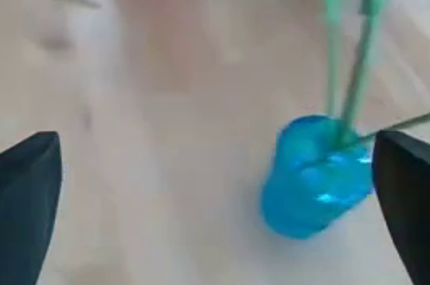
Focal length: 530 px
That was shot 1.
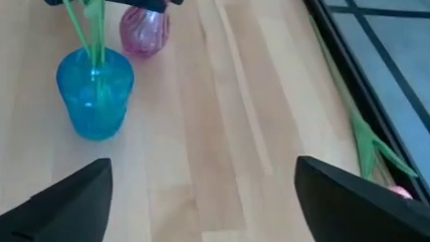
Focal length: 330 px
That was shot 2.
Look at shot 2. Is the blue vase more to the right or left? Left
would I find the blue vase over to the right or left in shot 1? Right
